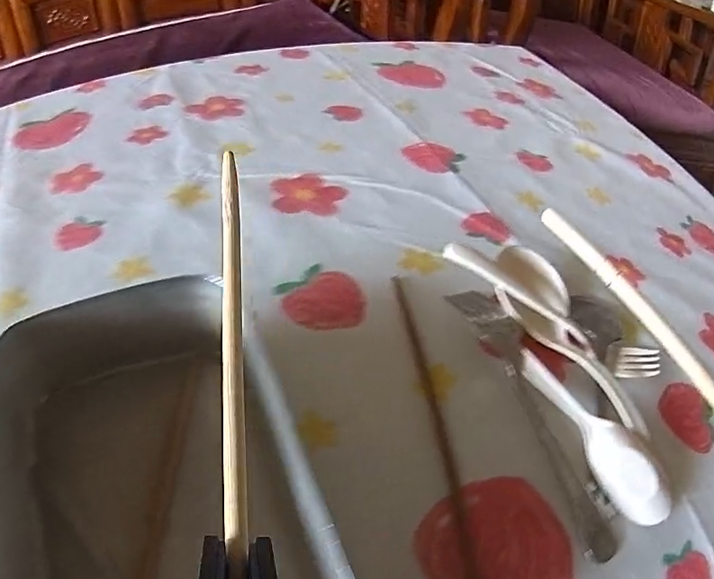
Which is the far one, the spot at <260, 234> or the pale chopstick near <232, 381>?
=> spot at <260, 234>
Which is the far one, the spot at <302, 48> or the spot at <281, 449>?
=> spot at <302, 48>
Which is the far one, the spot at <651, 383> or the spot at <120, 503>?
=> spot at <651, 383>
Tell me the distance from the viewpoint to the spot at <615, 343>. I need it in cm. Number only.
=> 32.6
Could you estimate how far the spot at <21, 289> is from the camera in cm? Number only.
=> 30.9
